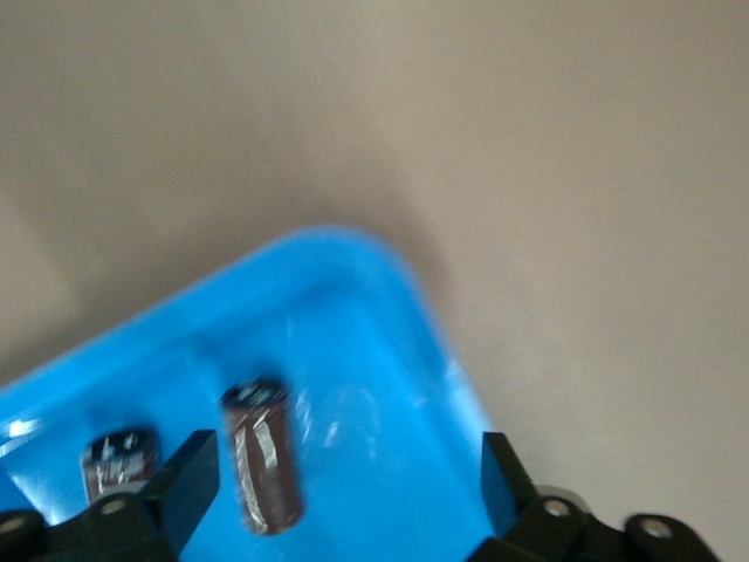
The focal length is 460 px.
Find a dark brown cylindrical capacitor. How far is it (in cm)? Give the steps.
Pixel: (255, 404)
Endpoints: (251, 382), (280, 532)
Size in the image = sqrt((280 - 251)**2 + (532 - 382)**2) = 153 px
Actual size ~ 6.5 cm
Distance = focal length * actual size / size in the image = 460 * 6.5 / 153 = 19.5 cm
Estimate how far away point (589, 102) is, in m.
0.180
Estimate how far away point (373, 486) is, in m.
0.213
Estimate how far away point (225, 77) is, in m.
0.176
